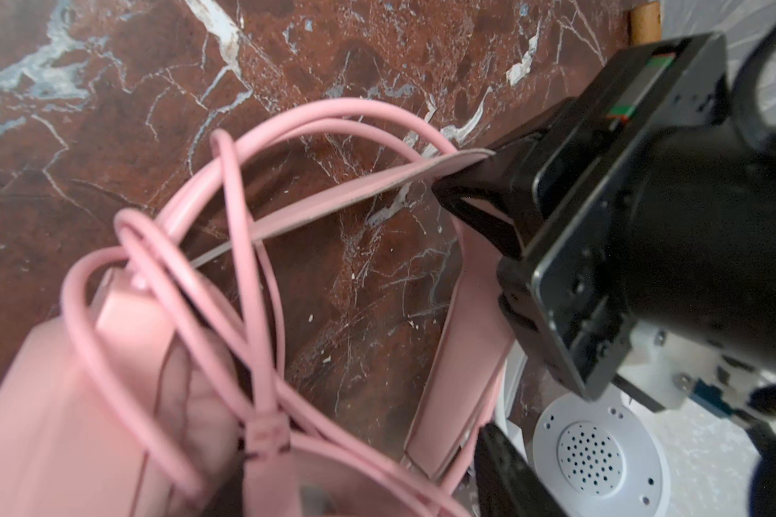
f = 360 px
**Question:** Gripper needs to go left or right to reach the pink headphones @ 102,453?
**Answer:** Left

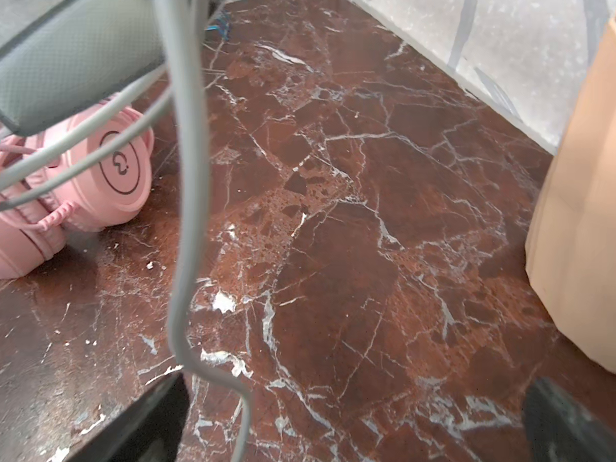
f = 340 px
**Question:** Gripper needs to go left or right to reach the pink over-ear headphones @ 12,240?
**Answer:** Left

